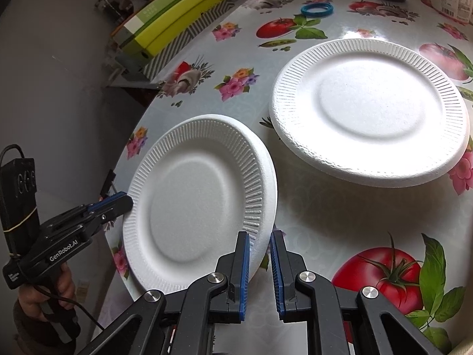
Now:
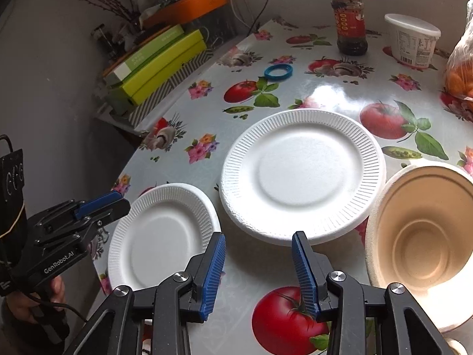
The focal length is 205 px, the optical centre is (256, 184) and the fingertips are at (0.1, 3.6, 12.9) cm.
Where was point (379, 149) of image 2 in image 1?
[453, 84]
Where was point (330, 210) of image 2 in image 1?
[420, 143]
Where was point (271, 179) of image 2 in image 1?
[339, 107]
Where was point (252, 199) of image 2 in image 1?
[320, 129]
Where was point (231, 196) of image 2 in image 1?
[290, 125]
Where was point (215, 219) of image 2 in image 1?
[265, 160]
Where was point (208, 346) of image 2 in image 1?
[262, 339]
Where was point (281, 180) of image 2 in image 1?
[352, 109]
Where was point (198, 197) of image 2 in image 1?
[239, 132]
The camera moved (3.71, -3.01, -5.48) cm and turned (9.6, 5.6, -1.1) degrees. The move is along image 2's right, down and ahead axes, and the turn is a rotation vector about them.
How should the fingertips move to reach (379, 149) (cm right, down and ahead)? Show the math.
Same point in image 1: (453, 84)
Lens distortion: too large to triangulate
Depth by eye ≈ 18.3 cm
Right of the camera ≈ 12.8 cm
Down from the camera ≈ -3.7 cm
From the fingertips = (right, down, depth) - fingertips = (12.8, -3.7, 18.3) - (0.1, 3.6, 12.9) = (12.7, -7.3, 5.4) cm
Between the fingers? no
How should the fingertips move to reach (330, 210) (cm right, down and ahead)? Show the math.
Same point in image 1: (420, 143)
Lens distortion: too large to triangulate
Depth by eye ≈ 17.5 cm
Right of the camera ≈ 6.6 cm
Down from the camera ≈ 2.3 cm
From the fingertips = (right, down, depth) - fingertips = (6.6, 2.3, 17.5) - (0.1, 3.6, 12.9) = (6.5, -1.3, 4.6) cm
Between the fingers? no
